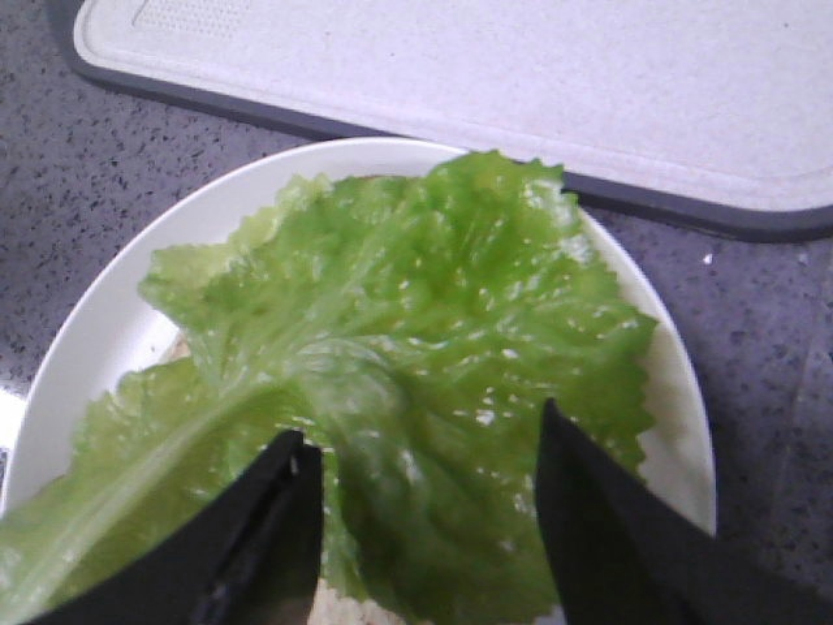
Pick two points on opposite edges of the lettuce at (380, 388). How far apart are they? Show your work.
Physical span ≈ 13.3 cm
Edges: (116, 388), (644, 388)
Span in the image = 644 - 116 = 528 px
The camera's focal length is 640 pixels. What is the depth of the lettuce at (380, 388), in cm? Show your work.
Distance = focal length * physical span / span in the image = 640 * 13.3 / 528 = 16.1 cm
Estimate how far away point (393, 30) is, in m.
0.23
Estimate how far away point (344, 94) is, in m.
0.23
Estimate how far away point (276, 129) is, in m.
0.23
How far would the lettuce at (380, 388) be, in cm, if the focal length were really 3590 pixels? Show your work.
Distance = focal length * physical span / span in the image = 3590 * 13.3 / 528 = 90.4 cm
